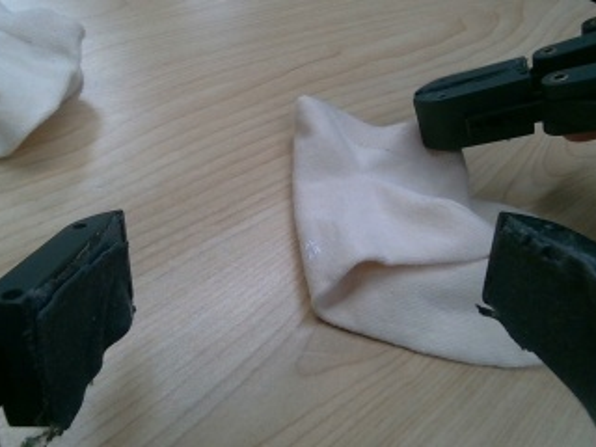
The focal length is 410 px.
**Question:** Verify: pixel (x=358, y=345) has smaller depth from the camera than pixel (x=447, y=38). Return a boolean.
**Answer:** True

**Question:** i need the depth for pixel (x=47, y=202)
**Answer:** Its depth is about 13.4 cm.

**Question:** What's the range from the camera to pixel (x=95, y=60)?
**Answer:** Roughly 18.8 cm from the viewpoint.

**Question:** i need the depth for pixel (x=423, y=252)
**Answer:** 14.1 cm.

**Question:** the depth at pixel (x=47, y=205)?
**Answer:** Around 13.3 cm.

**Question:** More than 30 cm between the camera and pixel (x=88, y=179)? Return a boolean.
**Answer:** False

